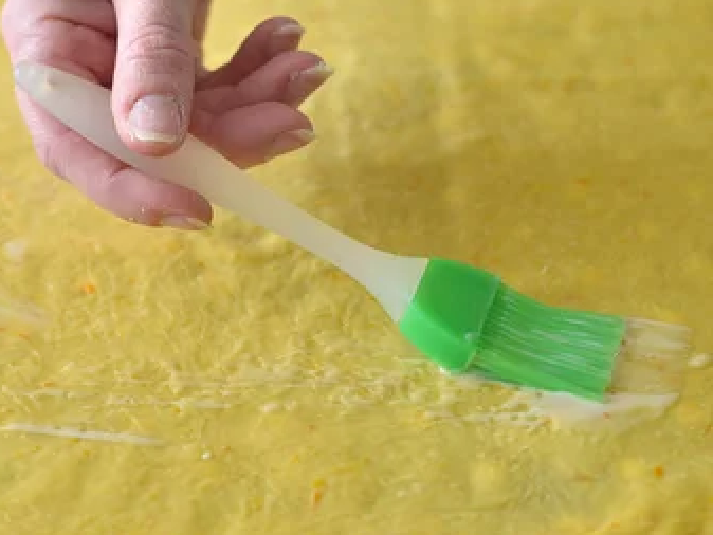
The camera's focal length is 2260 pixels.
Determine the length of the white brush handle. Answer in m. Round it. Leave out the unit. Answer: 0.12
Please tell me how long the pastry brush is. Answer in m. Round it. Leave out the unit. Answer: 0.19
Report the point-to-point distance between the white brush handle at pixel column 218, row 187 and the pastry brush at pixel column 403, row 286. Answer in m. Round it. Leave out the unit. Answer: 0.06
So how far away from us is the green brush bristle at pixel column 510, row 333 in this picture, in m? Round it. Leave out the unit. Answer: 0.60
Need depth of the pastry brush from the camera. Answer in m. Round it. Leave out the unit. Answer: 0.61
From where this photo was taken, how far away is the white brush handle, in m? Round it. Leave out the unit. Answer: 0.62
